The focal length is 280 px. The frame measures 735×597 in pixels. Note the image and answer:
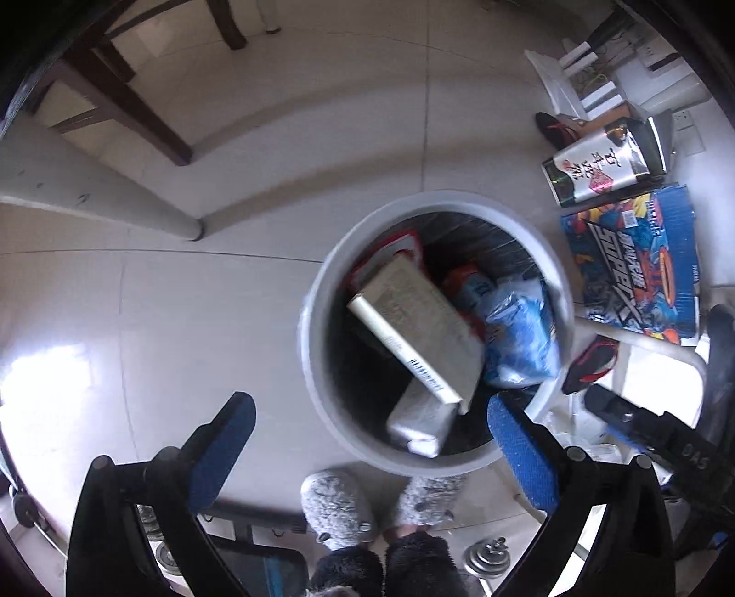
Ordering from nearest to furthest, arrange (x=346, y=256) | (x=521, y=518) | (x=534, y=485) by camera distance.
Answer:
1. (x=534, y=485)
2. (x=346, y=256)
3. (x=521, y=518)

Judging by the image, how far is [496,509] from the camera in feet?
1.781

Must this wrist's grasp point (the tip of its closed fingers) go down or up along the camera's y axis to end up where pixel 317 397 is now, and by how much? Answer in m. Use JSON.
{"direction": "down", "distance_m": 0.029}

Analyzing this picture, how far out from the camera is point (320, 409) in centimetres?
20.4

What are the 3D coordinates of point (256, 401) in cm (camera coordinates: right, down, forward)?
(-20.8, 16.4, 46.8)

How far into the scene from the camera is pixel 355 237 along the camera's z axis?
20.1cm

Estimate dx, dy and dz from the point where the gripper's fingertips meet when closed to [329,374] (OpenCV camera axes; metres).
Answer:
(-0.032, 0.014, 0.085)

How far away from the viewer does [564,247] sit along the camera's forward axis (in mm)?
516

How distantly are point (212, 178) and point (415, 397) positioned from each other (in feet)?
1.689

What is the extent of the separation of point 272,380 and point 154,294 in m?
0.298

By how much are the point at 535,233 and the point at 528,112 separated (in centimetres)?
57.1

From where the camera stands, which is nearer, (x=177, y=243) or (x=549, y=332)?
(x=549, y=332)

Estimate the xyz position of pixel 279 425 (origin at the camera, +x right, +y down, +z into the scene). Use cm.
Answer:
(-16.9, 21.1, 47.6)

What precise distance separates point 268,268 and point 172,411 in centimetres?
36.5

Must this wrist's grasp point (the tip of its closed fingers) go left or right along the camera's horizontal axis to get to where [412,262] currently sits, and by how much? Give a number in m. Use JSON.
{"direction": "right", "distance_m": 0.037}

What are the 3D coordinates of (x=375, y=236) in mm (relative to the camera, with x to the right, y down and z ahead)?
(4, -57, 207)

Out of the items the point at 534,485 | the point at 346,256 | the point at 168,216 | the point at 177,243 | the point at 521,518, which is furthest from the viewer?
the point at 521,518

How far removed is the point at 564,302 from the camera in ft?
0.733

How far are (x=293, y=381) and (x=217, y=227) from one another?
0.313 metres

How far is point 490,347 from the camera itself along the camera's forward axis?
24.7 cm

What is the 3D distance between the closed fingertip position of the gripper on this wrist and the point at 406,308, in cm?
10.5

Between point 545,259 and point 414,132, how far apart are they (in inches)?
15.72

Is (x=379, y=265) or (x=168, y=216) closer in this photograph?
(x=379, y=265)

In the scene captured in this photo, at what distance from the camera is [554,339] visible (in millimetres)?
214

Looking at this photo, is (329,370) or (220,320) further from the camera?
(220,320)

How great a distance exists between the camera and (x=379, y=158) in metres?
0.465

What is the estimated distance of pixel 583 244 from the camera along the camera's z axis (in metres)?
0.466
